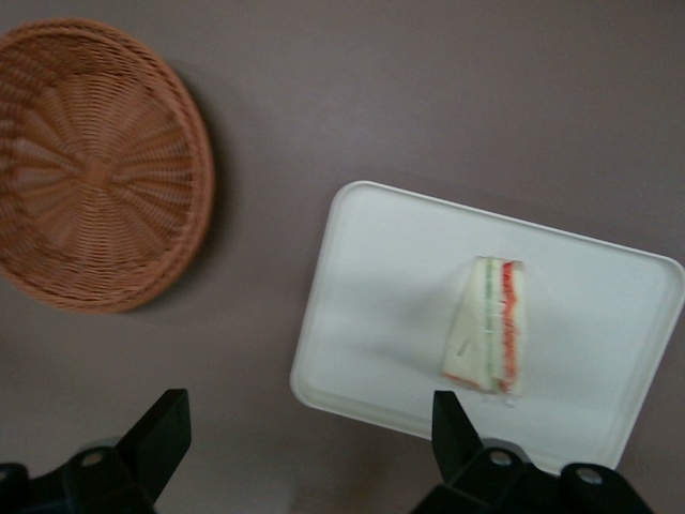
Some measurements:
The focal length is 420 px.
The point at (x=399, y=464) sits 49.3 cm from the camera.
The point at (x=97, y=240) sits 47.2 cm from the camera.
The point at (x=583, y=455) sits 46.7 cm from the camera.
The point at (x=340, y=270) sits 46.2 cm from the camera.
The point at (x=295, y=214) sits 45.8 cm from the camera.
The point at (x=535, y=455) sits 47.3 cm from the camera.
